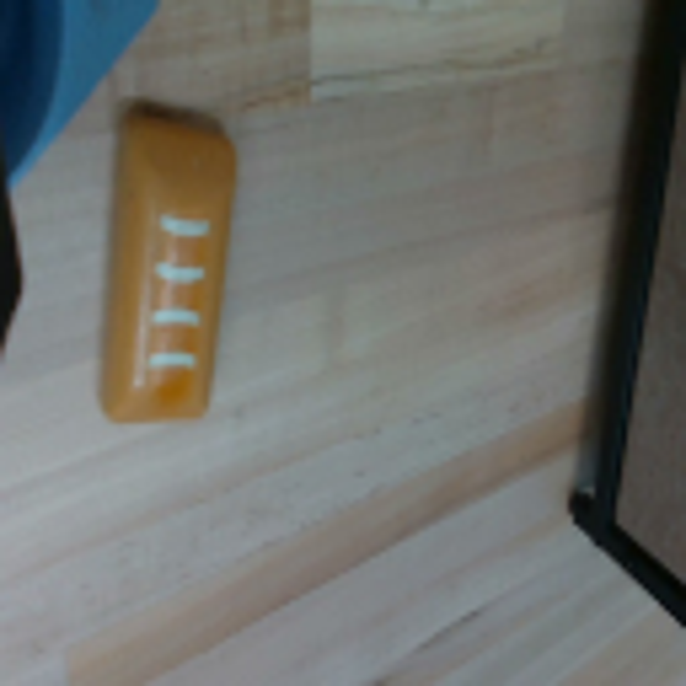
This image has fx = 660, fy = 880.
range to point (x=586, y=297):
500 mm
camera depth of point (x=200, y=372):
335 mm
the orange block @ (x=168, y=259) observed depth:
313 mm
